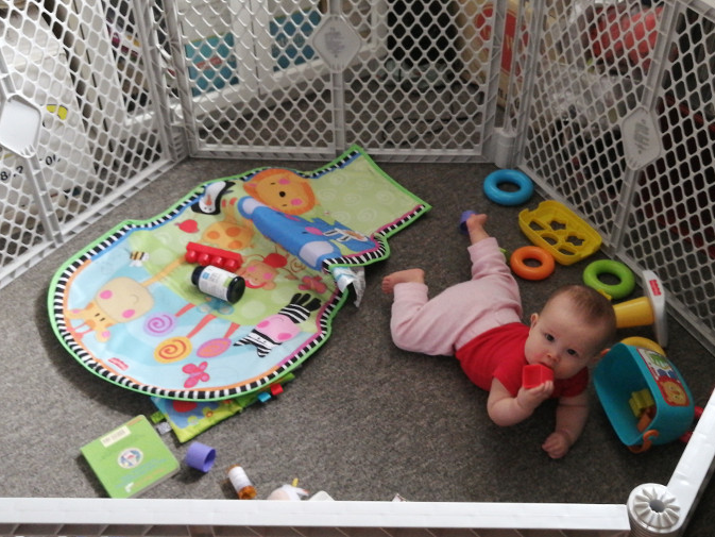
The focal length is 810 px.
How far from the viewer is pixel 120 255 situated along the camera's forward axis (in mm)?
1868

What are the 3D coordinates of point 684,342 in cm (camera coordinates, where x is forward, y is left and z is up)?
(169, -69, -16)

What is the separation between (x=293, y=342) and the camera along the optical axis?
1.68 m

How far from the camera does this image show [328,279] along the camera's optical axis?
1.80m

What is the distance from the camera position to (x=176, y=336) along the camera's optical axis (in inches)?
67.0

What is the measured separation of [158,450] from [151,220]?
0.66 metres

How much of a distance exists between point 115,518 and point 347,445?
91 cm

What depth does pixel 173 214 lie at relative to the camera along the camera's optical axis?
199 centimetres

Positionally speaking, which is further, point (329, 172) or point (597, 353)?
point (329, 172)

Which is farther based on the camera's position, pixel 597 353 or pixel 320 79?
pixel 320 79

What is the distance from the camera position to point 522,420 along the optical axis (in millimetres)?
1536

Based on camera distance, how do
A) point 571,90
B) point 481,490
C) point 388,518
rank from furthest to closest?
point 571,90 → point 481,490 → point 388,518

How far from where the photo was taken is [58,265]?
6.23ft

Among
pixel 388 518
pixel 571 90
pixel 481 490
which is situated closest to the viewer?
pixel 388 518

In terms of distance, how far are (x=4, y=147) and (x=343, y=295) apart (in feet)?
2.54

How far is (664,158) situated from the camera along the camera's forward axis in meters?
1.66

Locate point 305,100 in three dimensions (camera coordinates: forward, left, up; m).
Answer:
(2.16, 0.14, 0.45)

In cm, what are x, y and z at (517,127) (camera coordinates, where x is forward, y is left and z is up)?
(209, -42, 37)

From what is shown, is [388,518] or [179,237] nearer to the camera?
[388,518]

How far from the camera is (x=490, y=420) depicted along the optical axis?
5.14 ft

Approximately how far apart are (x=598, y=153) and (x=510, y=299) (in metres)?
0.42

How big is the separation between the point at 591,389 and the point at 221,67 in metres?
1.25

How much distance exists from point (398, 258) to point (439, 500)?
0.65 meters
